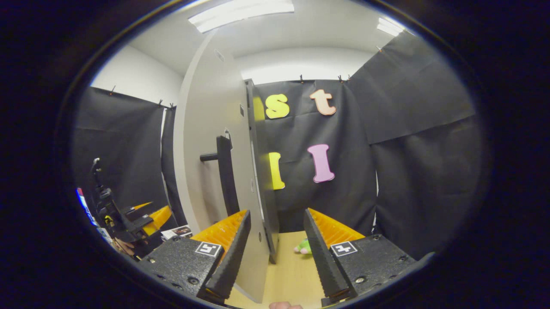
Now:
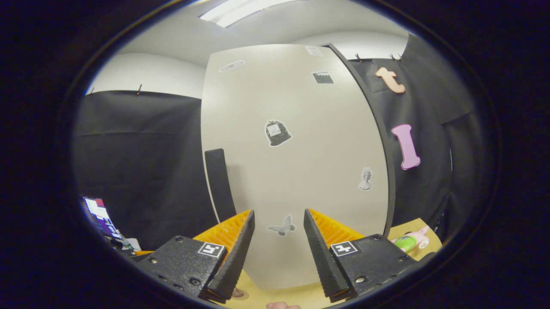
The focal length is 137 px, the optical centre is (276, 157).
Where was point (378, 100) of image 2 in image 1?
[302, 121]
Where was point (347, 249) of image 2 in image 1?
on the gripper
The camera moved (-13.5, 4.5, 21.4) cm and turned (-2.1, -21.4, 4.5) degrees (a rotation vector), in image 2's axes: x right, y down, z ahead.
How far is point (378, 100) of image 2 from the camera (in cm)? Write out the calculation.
Match in image 1: (302, 121)
Lens distortion: too large to triangulate
Estimated depth ≈ 61.9 cm
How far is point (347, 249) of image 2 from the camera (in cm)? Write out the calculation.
Match in image 1: it moves with the camera, so can't triangulate
Estimated depth ≈ 5.9 cm
